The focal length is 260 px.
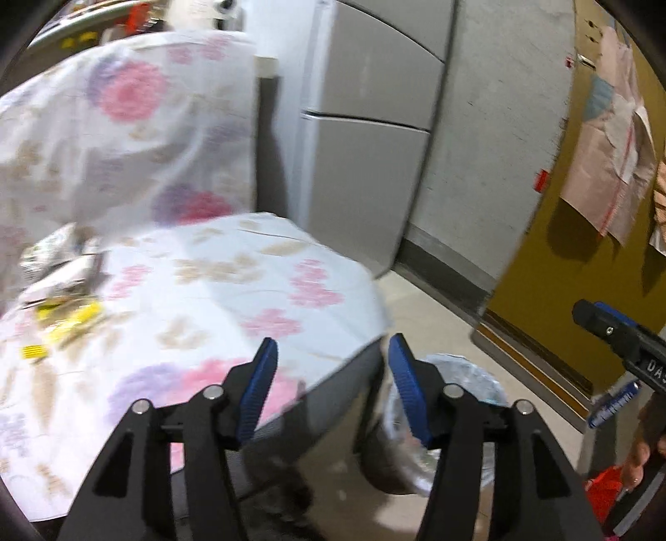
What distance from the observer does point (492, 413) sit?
0.065 meters

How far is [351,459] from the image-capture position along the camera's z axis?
0.499 m

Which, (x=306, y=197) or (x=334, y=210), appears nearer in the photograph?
(x=306, y=197)

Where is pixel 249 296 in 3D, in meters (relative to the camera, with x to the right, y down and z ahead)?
(-0.078, 0.016, 0.233)

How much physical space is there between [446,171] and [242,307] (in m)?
0.887

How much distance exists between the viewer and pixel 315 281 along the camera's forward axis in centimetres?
25.4

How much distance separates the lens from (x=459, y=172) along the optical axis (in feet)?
2.570

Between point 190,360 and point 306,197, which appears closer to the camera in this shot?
point 190,360

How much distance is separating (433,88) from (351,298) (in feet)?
2.439

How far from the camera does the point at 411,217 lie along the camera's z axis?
100.6 centimetres

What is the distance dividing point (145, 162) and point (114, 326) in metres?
0.244

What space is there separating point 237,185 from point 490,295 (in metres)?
0.950

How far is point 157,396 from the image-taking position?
0.457ft

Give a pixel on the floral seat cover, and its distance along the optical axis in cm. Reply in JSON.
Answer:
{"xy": [233, 291], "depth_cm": 23.7}

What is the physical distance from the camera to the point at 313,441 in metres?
0.151

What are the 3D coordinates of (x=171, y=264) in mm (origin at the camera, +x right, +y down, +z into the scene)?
(-195, -19, 268)

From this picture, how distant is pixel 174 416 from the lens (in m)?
0.064
